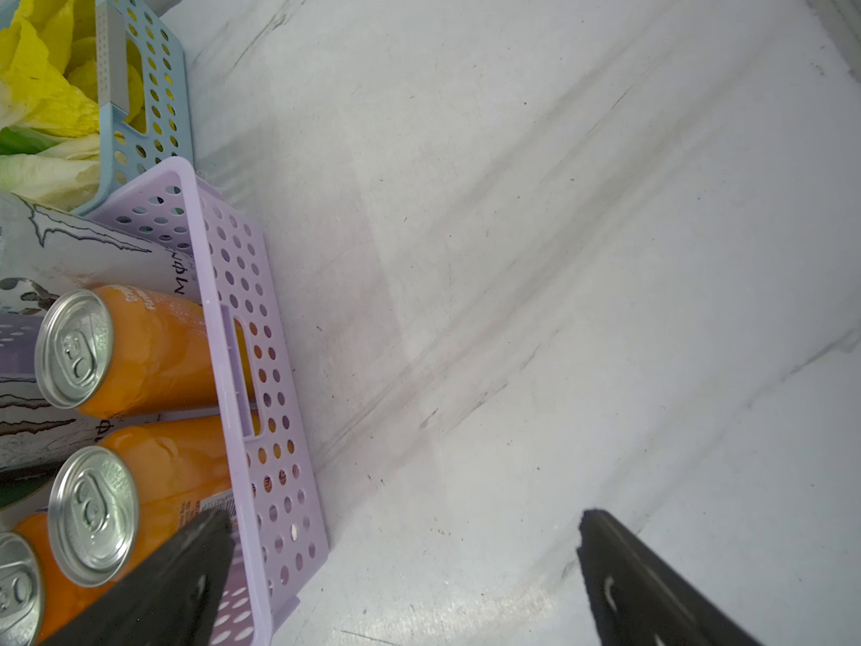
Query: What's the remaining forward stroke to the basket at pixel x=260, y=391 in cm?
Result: 11.6
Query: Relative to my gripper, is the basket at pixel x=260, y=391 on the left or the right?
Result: left
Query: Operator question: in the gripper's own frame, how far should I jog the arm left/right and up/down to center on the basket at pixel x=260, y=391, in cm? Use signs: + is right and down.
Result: [-9.0, 4.4]
